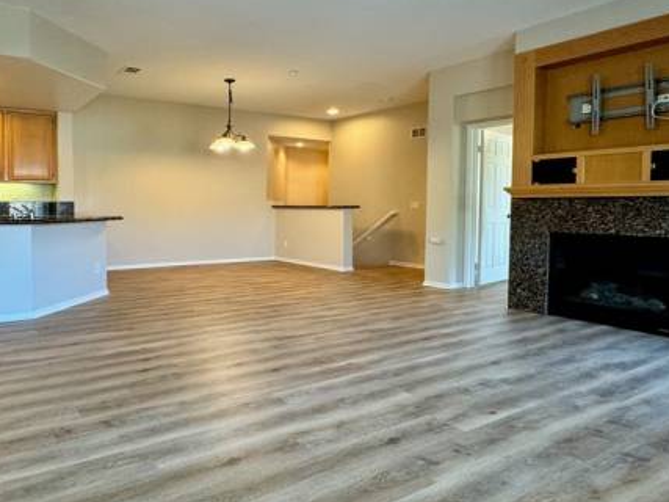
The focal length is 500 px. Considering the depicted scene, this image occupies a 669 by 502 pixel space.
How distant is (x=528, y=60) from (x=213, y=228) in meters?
5.70

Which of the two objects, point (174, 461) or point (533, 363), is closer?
point (174, 461)

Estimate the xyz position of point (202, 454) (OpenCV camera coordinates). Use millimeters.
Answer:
(-580, 863, 2115)

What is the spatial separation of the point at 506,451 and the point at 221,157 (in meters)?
7.43

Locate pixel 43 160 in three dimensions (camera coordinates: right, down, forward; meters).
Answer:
(-4.15, -1.28, 6.42)

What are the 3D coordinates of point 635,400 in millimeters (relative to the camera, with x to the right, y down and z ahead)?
(1612, 808, 3078)

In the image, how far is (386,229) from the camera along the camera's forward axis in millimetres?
9385

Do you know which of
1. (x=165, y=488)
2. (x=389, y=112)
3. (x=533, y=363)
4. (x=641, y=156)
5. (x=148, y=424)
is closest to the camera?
(x=165, y=488)

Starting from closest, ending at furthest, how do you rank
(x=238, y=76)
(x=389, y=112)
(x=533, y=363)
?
1. (x=533, y=363)
2. (x=238, y=76)
3. (x=389, y=112)

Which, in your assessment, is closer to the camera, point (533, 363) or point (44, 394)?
point (44, 394)

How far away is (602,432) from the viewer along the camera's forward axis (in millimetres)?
2624

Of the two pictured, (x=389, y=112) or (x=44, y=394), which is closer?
(x=44, y=394)

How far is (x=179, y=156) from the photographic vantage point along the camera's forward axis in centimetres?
821

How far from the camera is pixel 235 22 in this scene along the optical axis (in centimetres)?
454

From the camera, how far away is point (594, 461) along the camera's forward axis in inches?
91.6

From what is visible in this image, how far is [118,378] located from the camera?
9.52 feet

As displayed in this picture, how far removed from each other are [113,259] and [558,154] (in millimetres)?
6382

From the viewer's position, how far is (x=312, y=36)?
16.6 feet

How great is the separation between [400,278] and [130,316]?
4187 mm

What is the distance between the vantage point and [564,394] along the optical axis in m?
3.10

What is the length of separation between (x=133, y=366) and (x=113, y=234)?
5.14m

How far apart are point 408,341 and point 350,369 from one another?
35.1 inches

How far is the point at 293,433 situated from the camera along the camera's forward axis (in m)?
2.36
